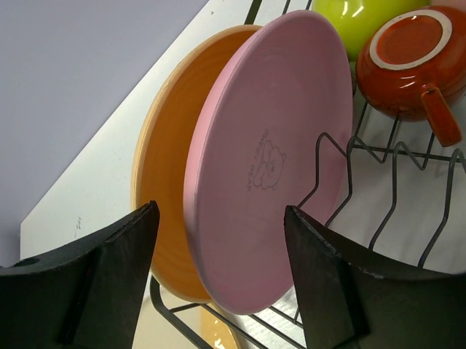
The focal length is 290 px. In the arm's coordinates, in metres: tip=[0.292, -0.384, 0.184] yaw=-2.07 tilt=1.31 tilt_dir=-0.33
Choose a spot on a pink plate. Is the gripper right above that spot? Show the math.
Pink plate: pixel (282, 92)
Spot straight below the gripper: (220, 210)
Offset right in the picture: about 0.031 m
Offset up in the picture: about 0.075 m
Picture right, in the arm's axes = (cos(yaw), sin(yaw)) = (cos(-2.07), sin(-2.07)) = (-0.479, -0.878)
Picture up, in the arm's axes = (-sin(yaw), cos(yaw)) = (0.878, -0.479)
Move = offset right * picture right + offset up * picture up = 0.031 * (-0.479, -0.878) + 0.075 * (0.878, -0.479) = (0.051, -0.063) m
Target = tip + move = (0.292, -0.384) + (0.051, -0.063) = (0.343, -0.447) m
Distance to move = sqrt(0.051^2 + (-0.063)^2) = 0.081 m
Lined up (within 0.02 m)? 0.081 >= 0.02, so no
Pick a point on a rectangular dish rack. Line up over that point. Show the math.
Rectangular dish rack: pixel (381, 154)
Spot straight below the gripper: (220, 210)
Offset right in the picture: about 0.071 m
Offset up in the picture: about 0.079 m
Picture right, in the arm's axes = (cos(yaw), sin(yaw)) = (cos(-2.07), sin(-2.07)) = (-0.479, -0.878)
Picture up, in the arm's axes = (-sin(yaw), cos(yaw)) = (0.878, -0.479)
Move = offset right * picture right + offset up * picture up = 0.071 * (-0.479, -0.878) + 0.079 * (0.878, -0.479) = (0.035, -0.100) m
Target = tip + move = (0.292, -0.384) + (0.035, -0.100) = (0.327, -0.484) m
Distance to move = sqrt(0.035^2 + (-0.100)^2) = 0.106 m
Lined up before the move (within 0.02 m)? 0.106 >= 0.02, so no
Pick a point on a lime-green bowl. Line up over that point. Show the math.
Lime-green bowl: pixel (357, 18)
Spot straight below the gripper: (220, 210)
Offset right in the picture: about 0.077 m
Offset up in the picture: about 0.188 m
Picture right, in the arm's axes = (cos(yaw), sin(yaw)) = (cos(-2.07), sin(-2.07)) = (-0.479, -0.878)
Picture up, in the arm's axes = (-sin(yaw), cos(yaw)) = (0.878, -0.479)
Move = offset right * picture right + offset up * picture up = 0.077 * (-0.479, -0.878) + 0.188 * (0.878, -0.479) = (0.128, -0.158) m
Target = tip + move = (0.292, -0.384) + (0.128, -0.158) = (0.420, -0.542) m
Distance to move = sqrt(0.128^2 + (-0.158)^2) = 0.203 m
Lined up before the move (within 0.02 m)? 0.203 >= 0.02, so no
